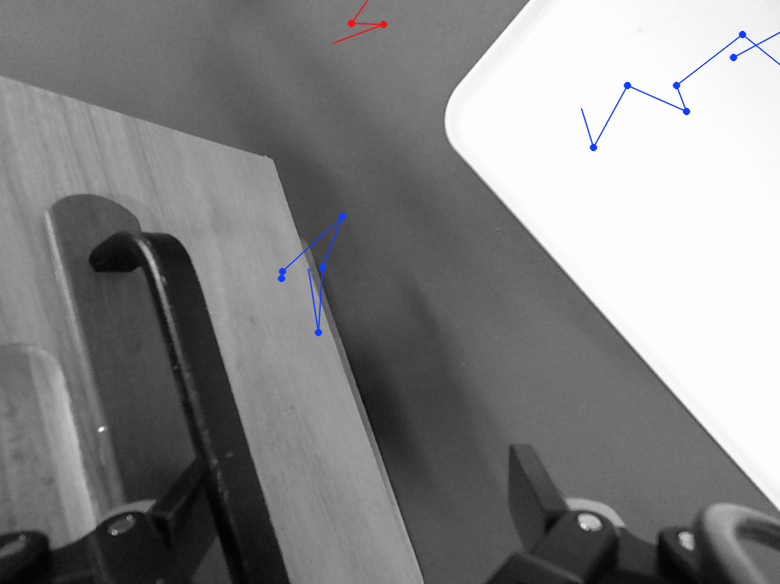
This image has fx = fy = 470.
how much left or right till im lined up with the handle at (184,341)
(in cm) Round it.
Left by 5 cm
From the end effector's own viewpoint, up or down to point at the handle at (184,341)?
Up
